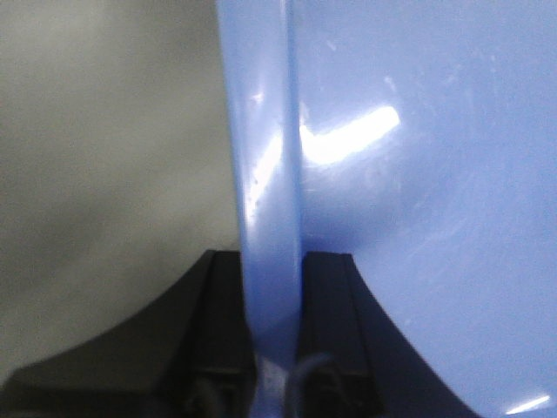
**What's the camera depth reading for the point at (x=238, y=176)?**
The point at (x=238, y=176) sits about 8.6 centimeters away.

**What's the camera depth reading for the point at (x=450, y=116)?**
The point at (x=450, y=116) sits about 13.2 centimeters away.

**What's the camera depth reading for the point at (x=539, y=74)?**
The point at (x=539, y=74) sits about 13.3 centimeters away.

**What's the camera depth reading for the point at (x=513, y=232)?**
The point at (x=513, y=232) sits about 14.4 centimeters away.

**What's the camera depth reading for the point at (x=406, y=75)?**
The point at (x=406, y=75) sits about 12.6 centimeters away.

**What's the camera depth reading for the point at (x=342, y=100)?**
The point at (x=342, y=100) sits about 12.5 centimeters away.

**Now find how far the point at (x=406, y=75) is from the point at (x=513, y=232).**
I'd say 6.5 centimeters.

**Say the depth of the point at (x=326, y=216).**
Its depth is about 13.5 centimeters.

